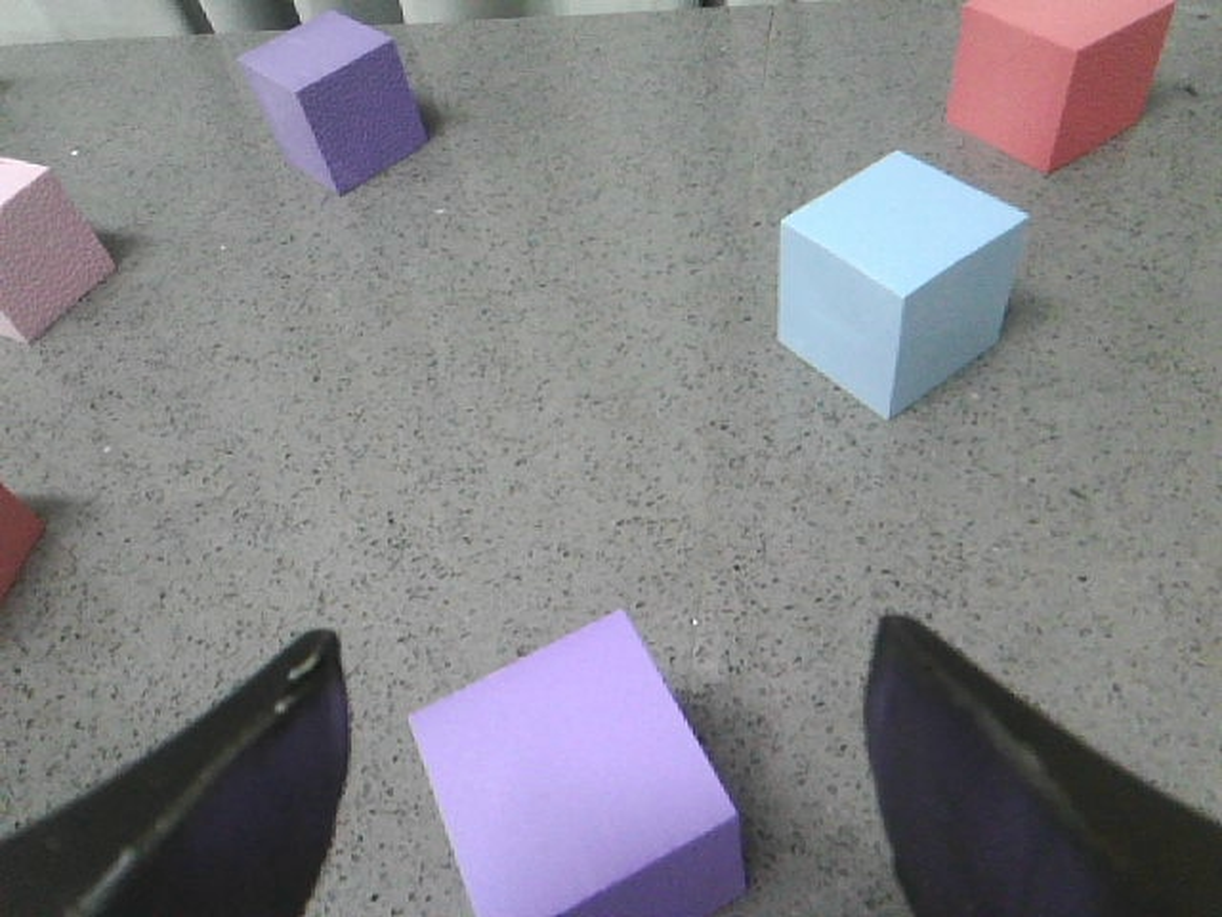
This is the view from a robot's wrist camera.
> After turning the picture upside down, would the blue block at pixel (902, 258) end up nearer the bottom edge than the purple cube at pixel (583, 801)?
yes
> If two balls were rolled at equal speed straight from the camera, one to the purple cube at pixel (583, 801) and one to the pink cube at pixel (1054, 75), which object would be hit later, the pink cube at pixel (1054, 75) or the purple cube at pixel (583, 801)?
the pink cube
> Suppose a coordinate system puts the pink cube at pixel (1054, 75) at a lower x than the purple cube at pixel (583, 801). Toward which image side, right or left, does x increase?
left
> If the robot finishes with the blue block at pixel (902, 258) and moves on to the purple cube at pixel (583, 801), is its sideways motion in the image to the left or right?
left
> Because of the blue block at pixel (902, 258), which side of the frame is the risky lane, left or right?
right
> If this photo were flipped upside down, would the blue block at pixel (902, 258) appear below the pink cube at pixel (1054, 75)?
no
